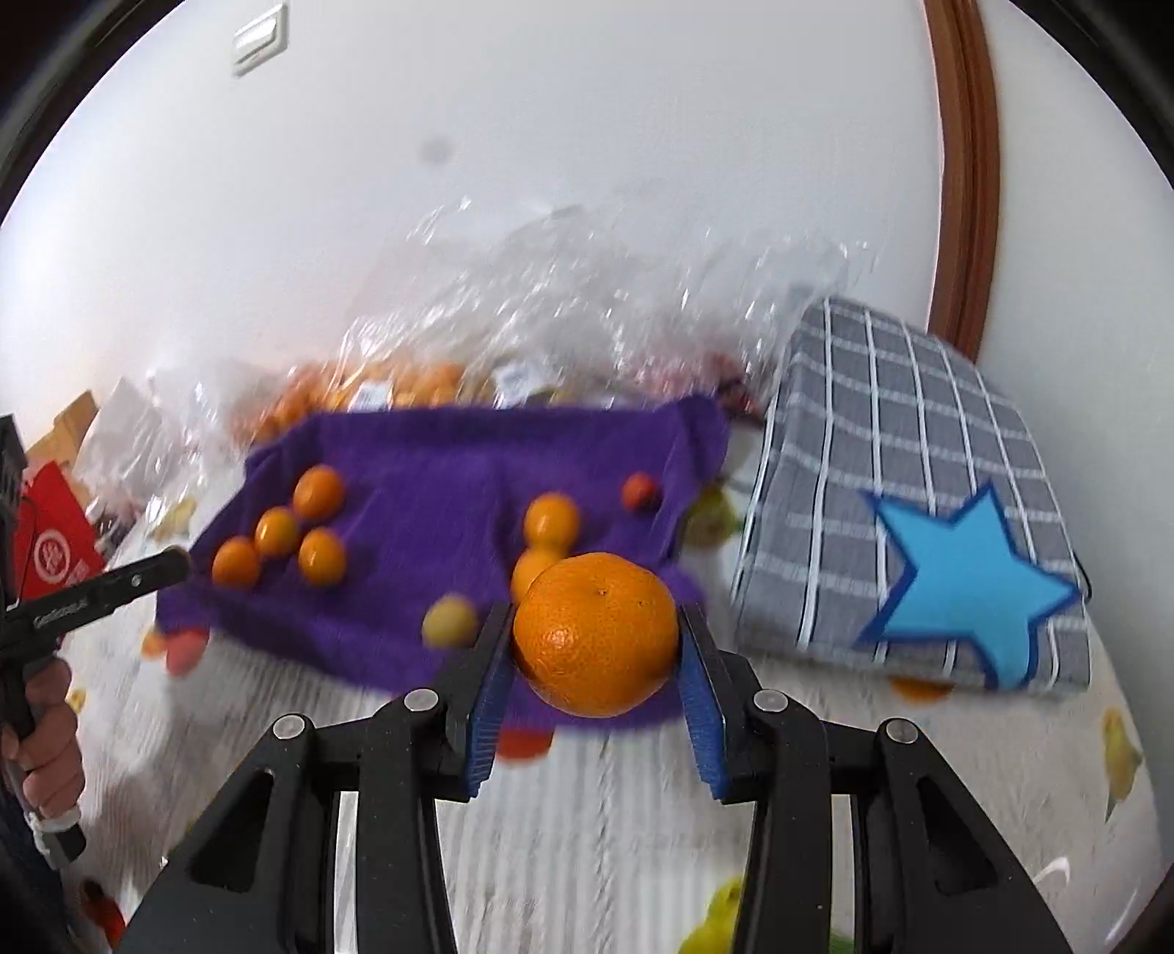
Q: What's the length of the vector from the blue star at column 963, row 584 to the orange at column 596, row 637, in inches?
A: 8.7
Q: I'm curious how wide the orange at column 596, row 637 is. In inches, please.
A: 1.6
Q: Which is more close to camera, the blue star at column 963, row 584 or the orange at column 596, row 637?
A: orange
